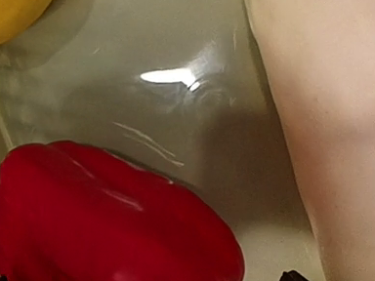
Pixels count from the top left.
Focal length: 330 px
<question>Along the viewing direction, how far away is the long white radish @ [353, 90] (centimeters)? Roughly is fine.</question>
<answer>Roughly 8 centimeters</answer>
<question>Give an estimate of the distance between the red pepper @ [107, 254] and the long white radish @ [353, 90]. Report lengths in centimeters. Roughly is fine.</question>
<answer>Roughly 7 centimeters</answer>
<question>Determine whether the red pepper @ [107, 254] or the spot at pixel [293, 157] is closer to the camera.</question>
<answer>The red pepper @ [107, 254]</answer>
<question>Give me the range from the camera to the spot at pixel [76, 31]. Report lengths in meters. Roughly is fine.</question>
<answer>Roughly 0.14 meters</answer>
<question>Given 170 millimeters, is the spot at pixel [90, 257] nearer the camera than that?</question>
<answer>Yes</answer>
